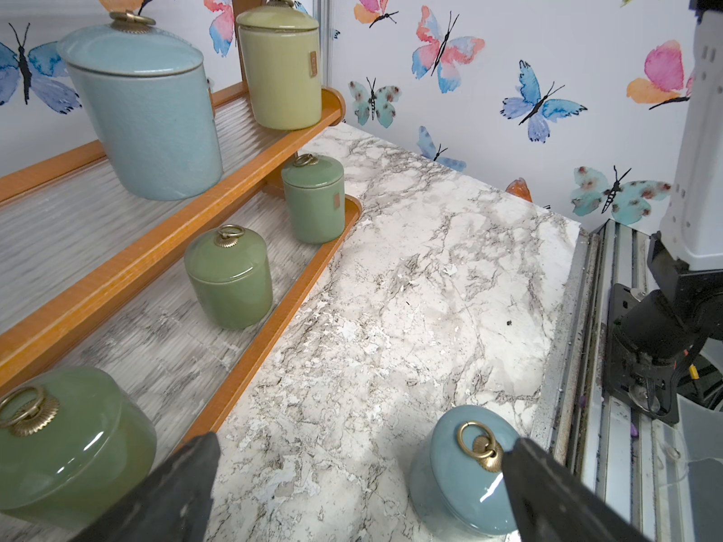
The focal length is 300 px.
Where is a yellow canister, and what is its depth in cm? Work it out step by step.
Location: (277, 32)
Edge pixels: (244, 66), (319, 63)
Apparent size = sqrt((319 - 244)^2 + (66 - 63)^2) = 75 px
Real size: about 7.3 cm
Depth = focal length * real size / apparent size = 300 * 7.3 / 75 = 29.2 cm
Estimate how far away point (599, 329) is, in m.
0.408
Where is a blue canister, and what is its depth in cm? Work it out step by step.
Location: (135, 70)
Edge pixels: (95, 130), (206, 79)
Apparent size = sqrt((206 - 95)^2 + (130 - 79)^2) = 122 px
Real size: about 7.9 cm
Depth = focal length * real size / apparent size = 300 * 7.9 / 122 = 19.4 cm
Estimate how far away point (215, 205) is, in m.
0.233
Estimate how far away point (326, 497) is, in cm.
25.1
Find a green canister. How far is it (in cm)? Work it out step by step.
Location: (226, 256)
Edge pixels: (215, 229), (252, 324)
Apparent size = sqrt((252 - 215)^2 + (324 - 229)^2) = 102 px
Real size: about 9.7 cm
Depth = focal length * real size / apparent size = 300 * 9.7 / 102 = 28.5 cm
